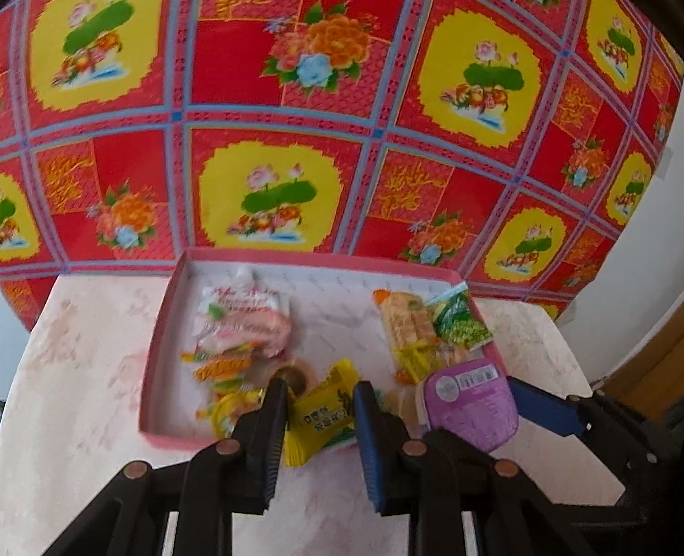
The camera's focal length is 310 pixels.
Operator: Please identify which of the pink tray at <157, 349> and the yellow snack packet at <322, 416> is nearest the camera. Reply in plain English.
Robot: the yellow snack packet
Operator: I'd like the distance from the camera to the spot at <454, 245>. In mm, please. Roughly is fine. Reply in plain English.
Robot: Approximately 307 millimetres.
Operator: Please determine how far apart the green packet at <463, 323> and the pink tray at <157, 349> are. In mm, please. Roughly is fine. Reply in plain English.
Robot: Around 256 millimetres.
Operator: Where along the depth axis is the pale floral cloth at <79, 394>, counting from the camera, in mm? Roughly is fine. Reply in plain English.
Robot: Its depth is about 154 millimetres.
